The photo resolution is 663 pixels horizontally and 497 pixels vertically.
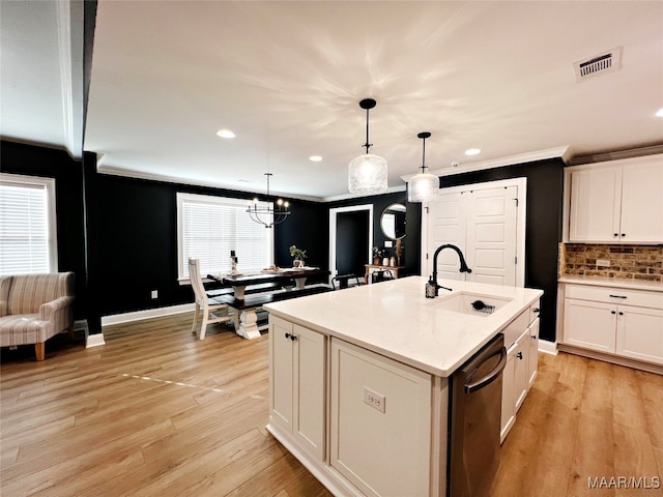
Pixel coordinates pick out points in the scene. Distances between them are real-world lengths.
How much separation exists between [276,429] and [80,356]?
2728mm

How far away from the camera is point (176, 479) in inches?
61.8

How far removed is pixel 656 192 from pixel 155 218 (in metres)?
6.49

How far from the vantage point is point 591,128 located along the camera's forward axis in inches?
100

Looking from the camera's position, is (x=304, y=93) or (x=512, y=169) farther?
(x=512, y=169)

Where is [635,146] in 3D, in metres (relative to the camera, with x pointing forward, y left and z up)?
(2.97, -3.22, 1.08)

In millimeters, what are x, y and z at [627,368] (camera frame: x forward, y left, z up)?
(2928, -3095, -1252)

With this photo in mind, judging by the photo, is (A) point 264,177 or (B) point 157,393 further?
(A) point 264,177

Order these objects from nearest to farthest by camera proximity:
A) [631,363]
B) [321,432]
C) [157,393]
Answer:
[321,432] < [157,393] < [631,363]

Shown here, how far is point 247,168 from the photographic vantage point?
3975 millimetres

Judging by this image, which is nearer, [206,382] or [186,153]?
[206,382]

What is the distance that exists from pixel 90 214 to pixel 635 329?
20.0 ft

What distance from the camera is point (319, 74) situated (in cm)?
168

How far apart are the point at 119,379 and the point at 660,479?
13.2ft

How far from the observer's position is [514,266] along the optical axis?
346cm

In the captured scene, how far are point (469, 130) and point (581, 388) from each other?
2.56m

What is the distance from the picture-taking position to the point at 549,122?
2.40 metres

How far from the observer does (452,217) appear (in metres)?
3.94

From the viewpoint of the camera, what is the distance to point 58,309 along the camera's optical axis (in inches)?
127

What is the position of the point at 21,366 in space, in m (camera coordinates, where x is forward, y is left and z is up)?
(2.90, 3.22, -1.22)

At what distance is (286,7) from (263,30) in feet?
0.61

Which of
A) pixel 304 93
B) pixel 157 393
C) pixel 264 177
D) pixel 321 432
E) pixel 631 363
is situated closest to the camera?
pixel 321 432

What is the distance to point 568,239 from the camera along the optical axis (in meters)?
3.38
